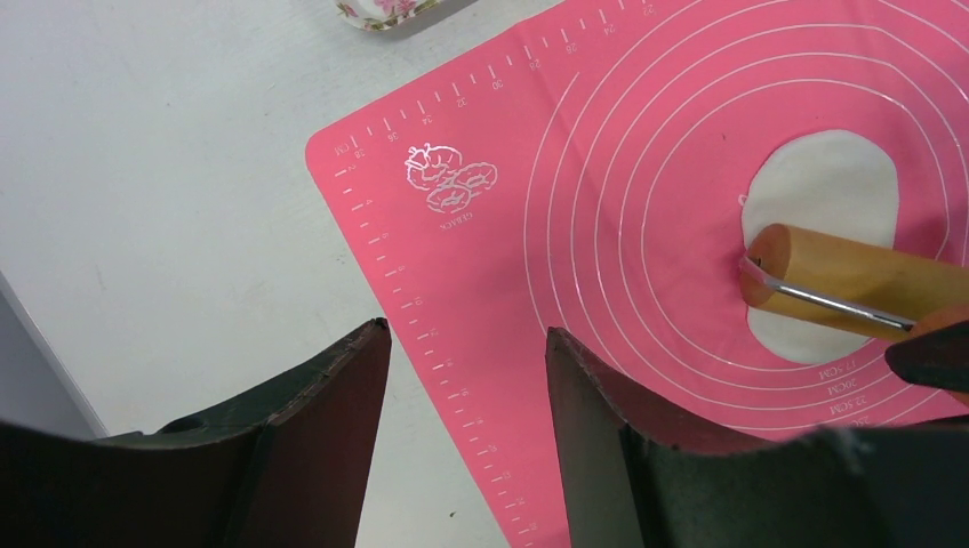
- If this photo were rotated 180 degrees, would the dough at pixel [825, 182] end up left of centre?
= yes
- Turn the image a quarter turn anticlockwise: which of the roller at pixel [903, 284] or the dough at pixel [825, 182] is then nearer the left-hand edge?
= the dough
